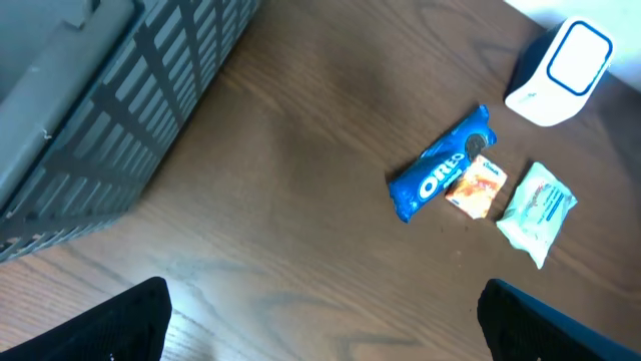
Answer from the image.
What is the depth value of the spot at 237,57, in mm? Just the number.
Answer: 403
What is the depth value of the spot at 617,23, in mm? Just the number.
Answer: 478
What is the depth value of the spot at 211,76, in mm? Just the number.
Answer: 361
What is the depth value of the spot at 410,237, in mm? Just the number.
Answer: 427
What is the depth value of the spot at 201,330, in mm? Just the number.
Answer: 355
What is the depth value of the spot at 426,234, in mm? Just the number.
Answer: 433
